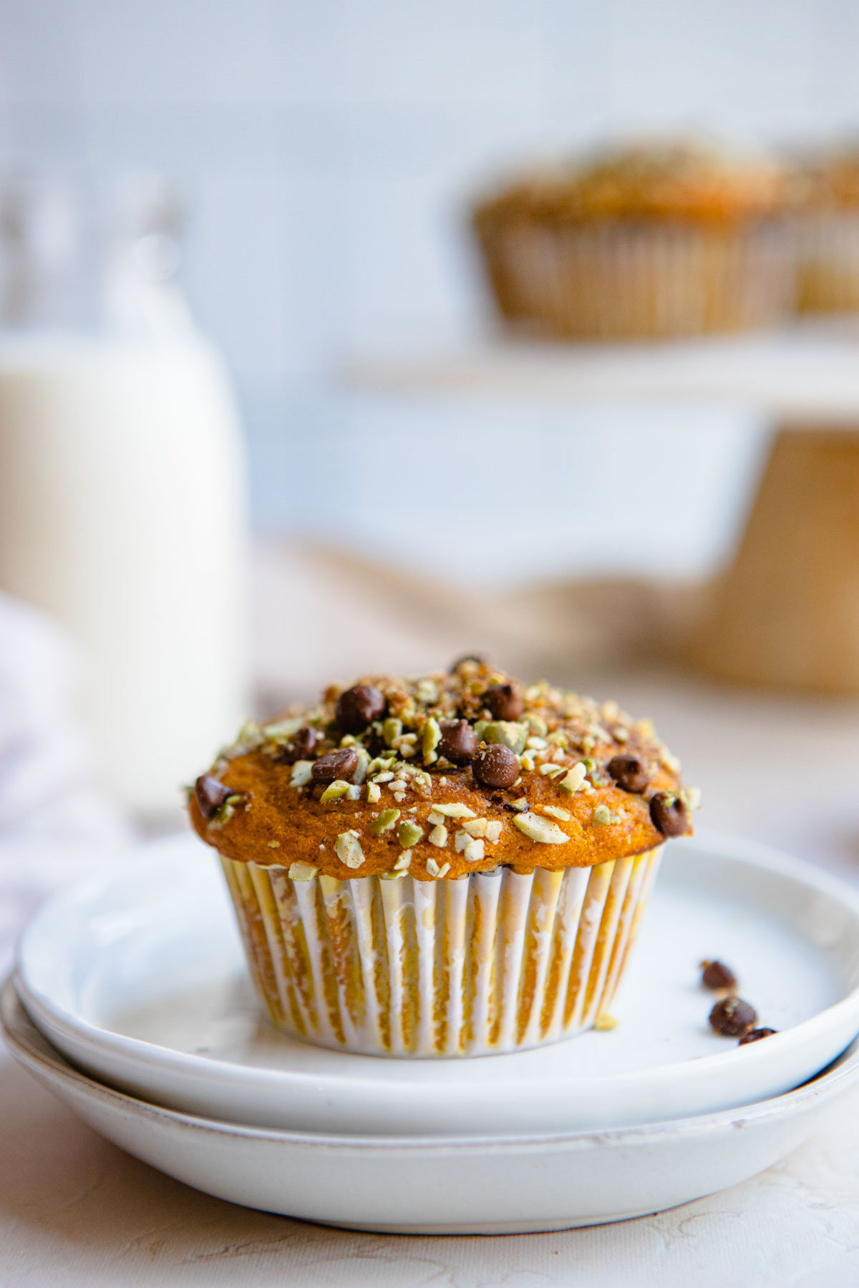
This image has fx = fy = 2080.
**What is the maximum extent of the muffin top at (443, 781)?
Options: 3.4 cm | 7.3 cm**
7.3 cm

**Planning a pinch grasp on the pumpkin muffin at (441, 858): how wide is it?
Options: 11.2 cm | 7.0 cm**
7.0 cm

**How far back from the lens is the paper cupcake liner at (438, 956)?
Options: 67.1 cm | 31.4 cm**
31.4 cm

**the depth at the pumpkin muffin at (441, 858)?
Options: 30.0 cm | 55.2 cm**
30.0 cm

